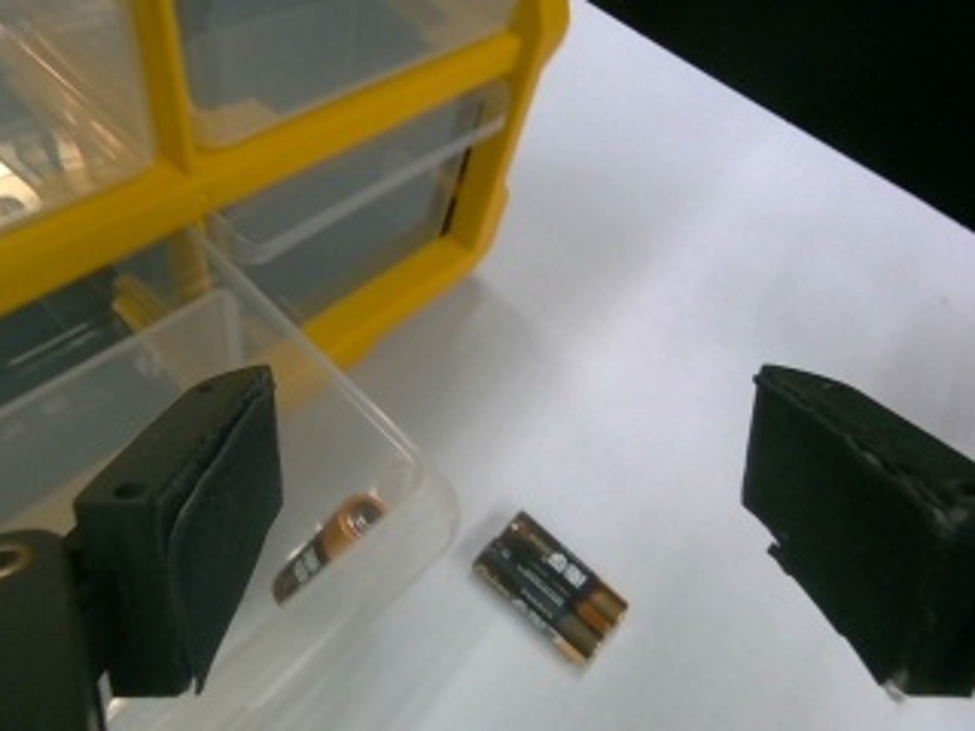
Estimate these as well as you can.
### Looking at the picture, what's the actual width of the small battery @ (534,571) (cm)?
2.8 cm

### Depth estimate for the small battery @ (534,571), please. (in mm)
227 mm

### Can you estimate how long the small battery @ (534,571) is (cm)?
4.8 cm

